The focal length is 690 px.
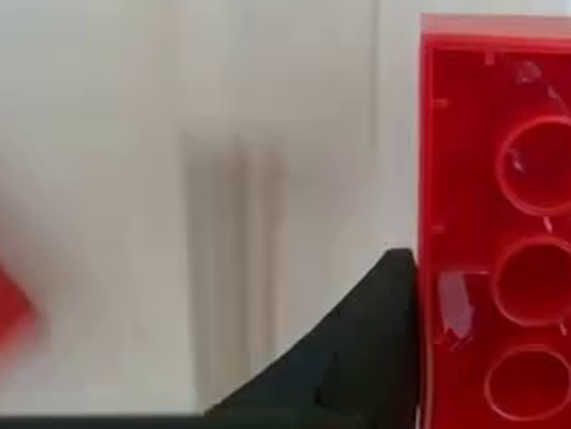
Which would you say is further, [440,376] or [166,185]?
[166,185]

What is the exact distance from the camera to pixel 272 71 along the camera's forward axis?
0.512 feet

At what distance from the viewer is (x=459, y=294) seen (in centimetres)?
8.3

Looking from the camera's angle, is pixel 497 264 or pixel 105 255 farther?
pixel 105 255

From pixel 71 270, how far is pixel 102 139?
0.032 metres

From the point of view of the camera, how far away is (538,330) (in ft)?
0.272

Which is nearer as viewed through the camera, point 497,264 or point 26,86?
point 497,264

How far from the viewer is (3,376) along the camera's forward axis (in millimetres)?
182

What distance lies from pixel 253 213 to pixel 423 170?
0.089 m

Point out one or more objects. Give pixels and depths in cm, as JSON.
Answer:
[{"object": "red brick", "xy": [548, 234], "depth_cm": 7.6}]

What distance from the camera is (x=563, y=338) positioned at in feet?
0.272

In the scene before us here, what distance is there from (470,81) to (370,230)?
0.092 m

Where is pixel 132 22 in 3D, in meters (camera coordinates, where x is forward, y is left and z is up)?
(0.156, 0.032, 0.042)

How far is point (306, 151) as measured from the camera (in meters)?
0.160

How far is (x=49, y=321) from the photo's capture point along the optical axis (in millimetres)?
177

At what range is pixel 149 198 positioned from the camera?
0.547 ft

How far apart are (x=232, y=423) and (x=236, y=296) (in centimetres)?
13.4

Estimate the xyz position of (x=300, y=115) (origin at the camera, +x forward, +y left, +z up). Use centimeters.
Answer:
(15.8, -0.4, 2.3)
